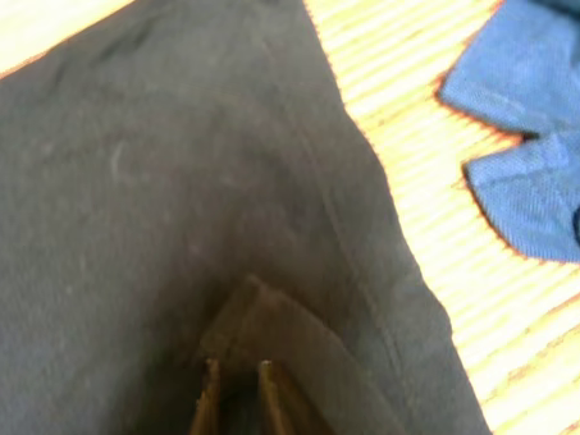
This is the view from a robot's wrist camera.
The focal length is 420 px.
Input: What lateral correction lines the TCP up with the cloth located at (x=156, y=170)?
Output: left: 2.7 centimetres
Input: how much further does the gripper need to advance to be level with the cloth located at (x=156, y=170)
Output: 6.2 centimetres
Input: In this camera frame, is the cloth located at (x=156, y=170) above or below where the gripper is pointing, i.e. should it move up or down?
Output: up
